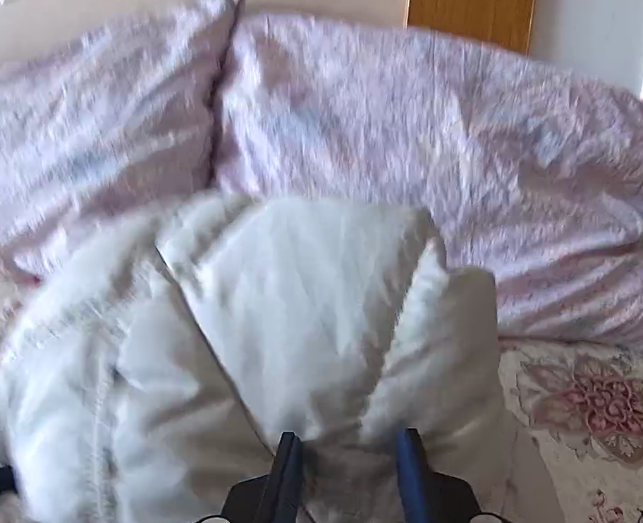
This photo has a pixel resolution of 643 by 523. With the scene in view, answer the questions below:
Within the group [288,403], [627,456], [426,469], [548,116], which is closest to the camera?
[426,469]

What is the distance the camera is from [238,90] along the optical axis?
451 millimetres

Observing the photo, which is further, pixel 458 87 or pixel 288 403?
pixel 458 87

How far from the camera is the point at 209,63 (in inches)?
18.24

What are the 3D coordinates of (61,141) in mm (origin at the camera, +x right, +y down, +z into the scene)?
(-326, -165, 466)

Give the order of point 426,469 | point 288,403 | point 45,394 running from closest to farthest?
point 426,469
point 288,403
point 45,394

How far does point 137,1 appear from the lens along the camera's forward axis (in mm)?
519

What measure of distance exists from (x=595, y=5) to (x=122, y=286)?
0.653m

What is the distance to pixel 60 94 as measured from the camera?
459 mm

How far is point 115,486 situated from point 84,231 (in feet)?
1.334

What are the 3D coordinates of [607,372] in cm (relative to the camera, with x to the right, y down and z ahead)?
(30.1, 10.5, 37.4)

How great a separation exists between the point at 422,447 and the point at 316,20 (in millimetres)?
494

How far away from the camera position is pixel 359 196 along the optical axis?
0.418 metres

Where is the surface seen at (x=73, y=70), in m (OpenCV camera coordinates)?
(-0.323, -0.264, 0.466)

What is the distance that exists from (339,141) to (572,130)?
0.255 meters

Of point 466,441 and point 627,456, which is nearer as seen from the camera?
point 466,441

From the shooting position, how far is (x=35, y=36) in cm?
54.2

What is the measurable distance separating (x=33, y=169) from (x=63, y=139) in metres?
0.061

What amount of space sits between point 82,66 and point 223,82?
0.654ft

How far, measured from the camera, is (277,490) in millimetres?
81

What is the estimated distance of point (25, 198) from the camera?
1.559ft

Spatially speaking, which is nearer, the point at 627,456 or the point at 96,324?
the point at 96,324

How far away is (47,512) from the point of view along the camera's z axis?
4.49 inches
